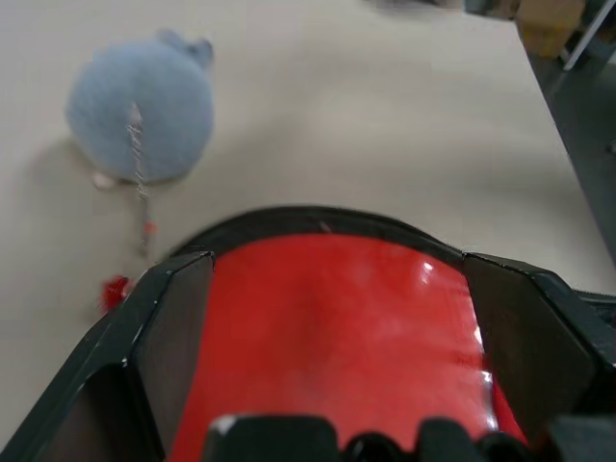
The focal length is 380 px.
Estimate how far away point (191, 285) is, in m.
0.08
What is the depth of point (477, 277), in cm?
9.7
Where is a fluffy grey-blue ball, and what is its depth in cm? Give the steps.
Location: (157, 74)
Opposite edges: (66, 107), (212, 105)
Apparent size = √((212 − 66)² + (107 − 105)²) = 146 px
True size ≈ 7.5 cm
Distance from the camera = focal length × true size / apparent size = 380 × 7.5 / 146 = 19.5 cm
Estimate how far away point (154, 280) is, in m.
0.07
